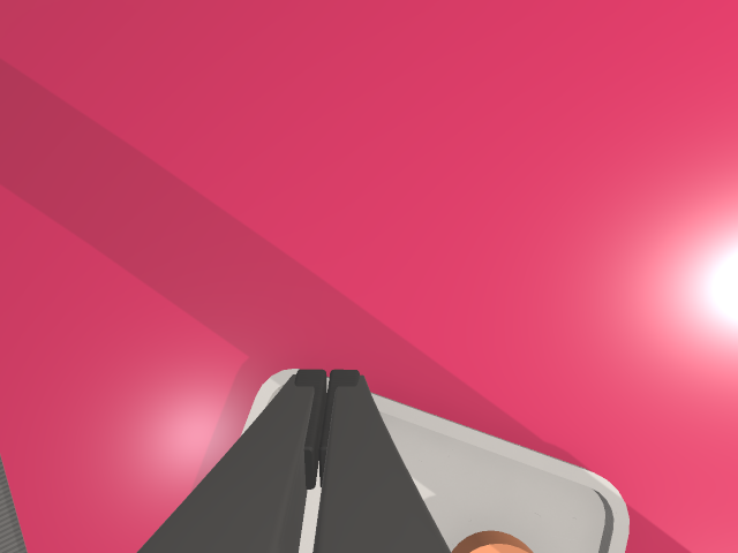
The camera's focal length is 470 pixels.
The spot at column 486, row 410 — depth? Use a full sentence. In this image, the depth of the spot at column 486, row 410 is roughly 24.2 cm.
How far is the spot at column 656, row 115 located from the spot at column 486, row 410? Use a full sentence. The distance from the spot at column 656, row 115 to the spot at column 486, row 410 is 19.6 cm.
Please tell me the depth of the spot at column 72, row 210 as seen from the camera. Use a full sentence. The distance from the camera to the spot at column 72, row 210 is 28.3 cm.
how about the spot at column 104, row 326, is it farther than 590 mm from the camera No
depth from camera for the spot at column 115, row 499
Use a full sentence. Along the camera's viewing axis, the spot at column 115, row 499 is 24.5 cm out.
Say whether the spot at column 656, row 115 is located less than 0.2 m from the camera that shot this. No
